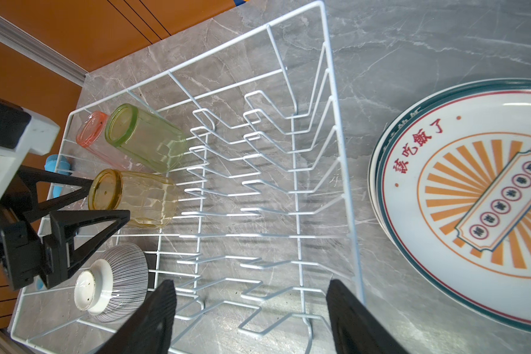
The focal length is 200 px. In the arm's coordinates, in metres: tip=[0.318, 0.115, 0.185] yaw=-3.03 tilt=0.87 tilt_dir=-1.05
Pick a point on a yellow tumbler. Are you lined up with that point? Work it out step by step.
Yellow tumbler: pixel (147, 200)
Where the gripper would land if it went straight down: (312, 261)
Error right in the picture ≈ -0.217 m
Error up in the picture ≈ 0.076 m
Picture right, in the arm's axes = (cos(yaw), sin(yaw)) = (cos(-3.03), sin(-3.03)) = (-0.994, -0.111)
Picture up, in the arm's axes = (-sin(yaw), cos(yaw)) = (0.111, -0.994)
Move = error right × picture right + error up × picture up = -0.217 × (-0.994, -0.111) + 0.076 × (0.111, -0.994) = (0.224, -0.051) m
Goal = tip + move = (0.318, 0.115) + (0.224, -0.051) = (0.542, 0.064) m
Length of the move = √(0.224² + (-0.051)²) = 0.230 m
Lined up (within 0.02 m)? 0.230 ≥ 0.02, so no
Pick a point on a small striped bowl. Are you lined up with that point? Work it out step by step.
Small striped bowl: pixel (119, 281)
Where the gripper would land if it went straight down: (312, 261)
Error right in the picture ≈ -0.265 m
Error up in the picture ≈ -0.028 m
Picture right, in the arm's axes = (cos(yaw), sin(yaw)) = (cos(-3.03), sin(-3.03)) = (-0.994, -0.111)
Picture up, in the arm's axes = (-sin(yaw), cos(yaw)) = (0.111, -0.994)
Move = error right × picture right + error up × picture up = -0.265 × (-0.994, -0.111) + (-0.028) × (0.111, -0.994) = (0.260, 0.057) m
Goal = tip + move = (0.318, 0.115) + (0.260, 0.057) = (0.578, 0.172) m
Length of the move = √(0.260² + 0.057²) = 0.266 m
Lined up (within 0.02 m)? 0.266 ≥ 0.02, so no
